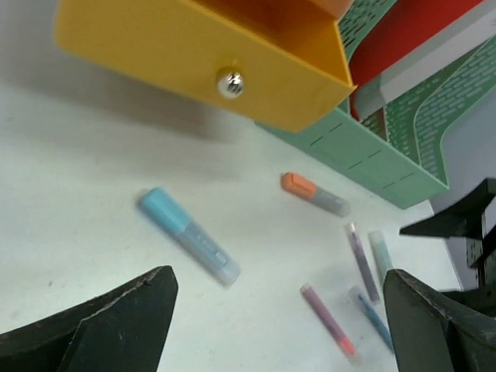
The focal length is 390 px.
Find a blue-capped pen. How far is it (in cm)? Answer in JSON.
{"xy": [363, 302], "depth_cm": 52.5}
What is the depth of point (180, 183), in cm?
40.0
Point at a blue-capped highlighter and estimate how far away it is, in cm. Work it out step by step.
Position in the image: (158, 205)
Opposite edges: (147, 193), (233, 280)
Size in the image = sqrt((233 - 147)^2 + (280 - 193)^2) = 122 px
Physical size ≈ 11.8 cm
Distance from the camera = focal length * physical size / size in the image = 390 * 11.8 / 122 = 37.7 cm
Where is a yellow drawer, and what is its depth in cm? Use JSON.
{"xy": [174, 39], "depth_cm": 26.7}
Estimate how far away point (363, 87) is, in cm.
50.8
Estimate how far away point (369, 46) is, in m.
0.534
